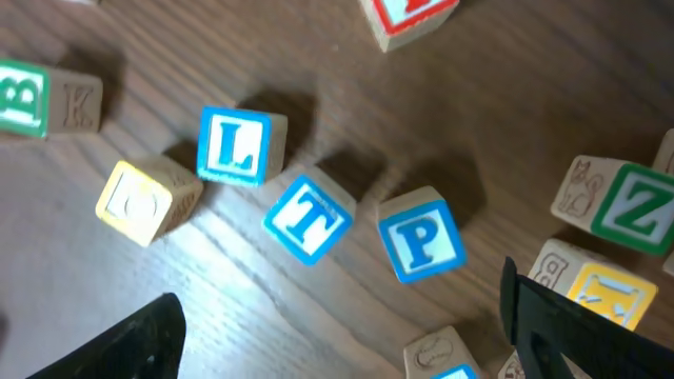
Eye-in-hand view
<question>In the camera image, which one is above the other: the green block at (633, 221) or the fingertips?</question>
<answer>the green block at (633, 221)</answer>
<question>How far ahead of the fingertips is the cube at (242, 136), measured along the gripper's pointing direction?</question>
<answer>about 6.4 cm</answer>
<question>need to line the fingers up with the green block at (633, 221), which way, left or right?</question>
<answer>right</answer>
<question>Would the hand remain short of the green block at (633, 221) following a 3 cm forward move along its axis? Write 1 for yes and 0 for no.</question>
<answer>1</answer>
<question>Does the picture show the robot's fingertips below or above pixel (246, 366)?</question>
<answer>above</answer>
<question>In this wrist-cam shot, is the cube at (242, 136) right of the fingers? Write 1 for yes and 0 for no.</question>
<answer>0</answer>
